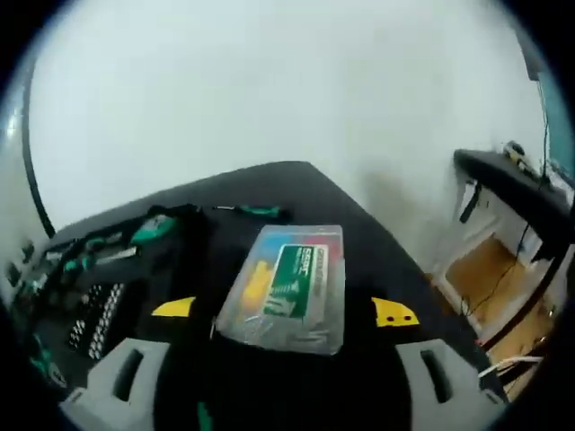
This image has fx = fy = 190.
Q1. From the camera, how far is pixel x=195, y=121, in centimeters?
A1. About 36.5 centimeters from the camera.

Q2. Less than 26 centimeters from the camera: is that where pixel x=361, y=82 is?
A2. no

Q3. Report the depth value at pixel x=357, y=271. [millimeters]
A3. Roughly 134 millimeters from the viewpoint.

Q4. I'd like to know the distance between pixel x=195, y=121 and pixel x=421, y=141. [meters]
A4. My estimate is 0.662 meters.

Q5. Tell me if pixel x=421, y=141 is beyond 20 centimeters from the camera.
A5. yes

